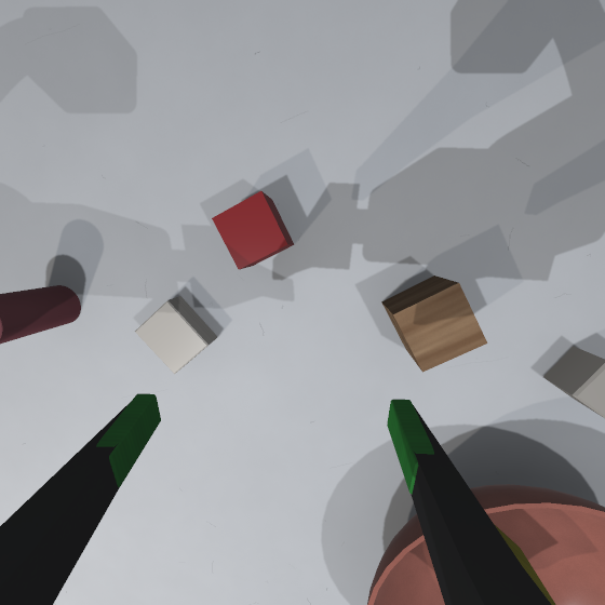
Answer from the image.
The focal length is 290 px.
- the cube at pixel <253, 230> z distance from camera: 15.7 centimeters
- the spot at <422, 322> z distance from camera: 15.3 centimeters
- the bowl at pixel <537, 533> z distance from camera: 20.5 centimeters
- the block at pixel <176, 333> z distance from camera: 18.6 centimeters
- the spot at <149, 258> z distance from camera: 19.7 centimeters
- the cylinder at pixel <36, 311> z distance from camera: 17.6 centimeters
